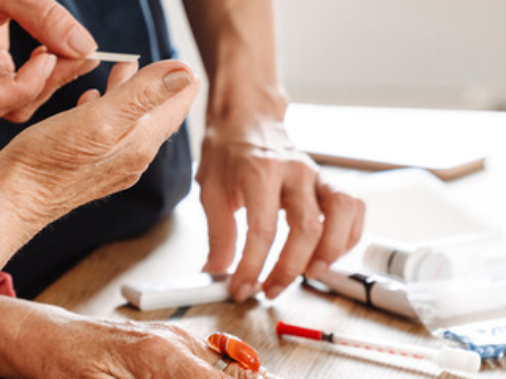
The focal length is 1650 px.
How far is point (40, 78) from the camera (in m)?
1.116
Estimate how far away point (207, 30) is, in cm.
138.8
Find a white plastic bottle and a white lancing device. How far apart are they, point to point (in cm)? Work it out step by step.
White plastic bottle: at (407, 261), depth ≈ 118.8 cm
White lancing device: at (177, 291), depth ≈ 117.9 cm
Offset across the image ≈ 16.7 cm
Depth offset = 118.8 - 117.9 = 0.9 cm
Distance = √(offset across the image² + depth offset²) = √(16.7² + 0.9²) = 16.7 cm
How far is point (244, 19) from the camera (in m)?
1.358
